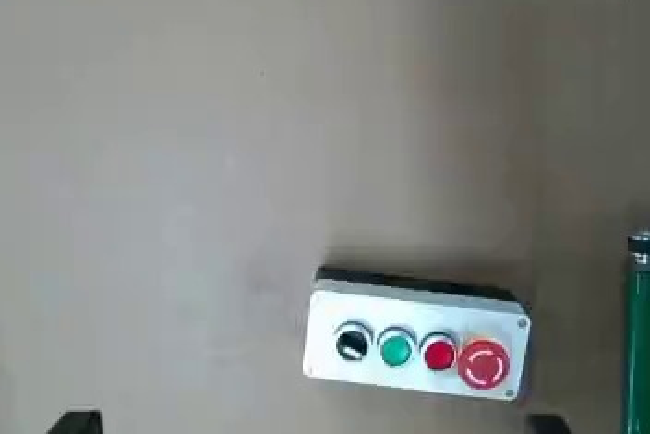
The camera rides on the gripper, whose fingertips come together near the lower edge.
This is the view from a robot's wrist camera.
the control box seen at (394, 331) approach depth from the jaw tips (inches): 15.0
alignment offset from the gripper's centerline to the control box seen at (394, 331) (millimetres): 30 right, 103 down
